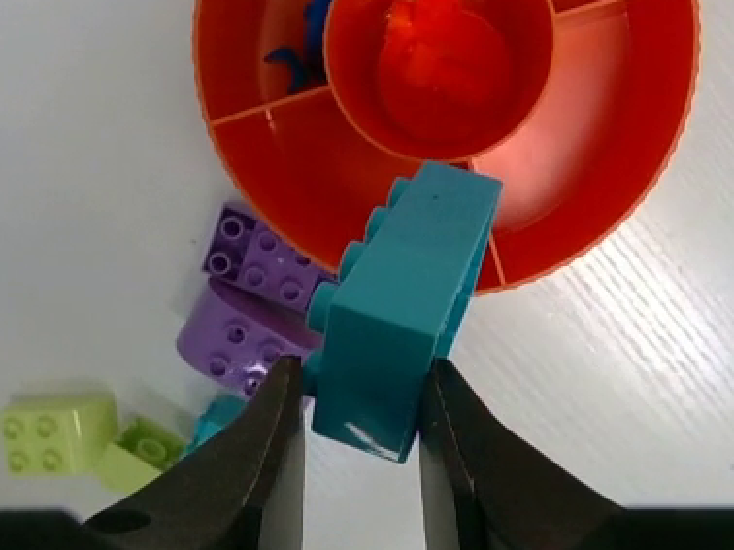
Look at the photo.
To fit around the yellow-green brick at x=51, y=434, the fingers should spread 3.4 centimetres.
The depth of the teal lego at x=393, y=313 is 12.9 centimetres.
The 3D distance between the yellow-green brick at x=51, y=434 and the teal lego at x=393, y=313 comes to 26.7 centimetres.
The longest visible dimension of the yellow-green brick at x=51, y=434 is 4.9 centimetres.
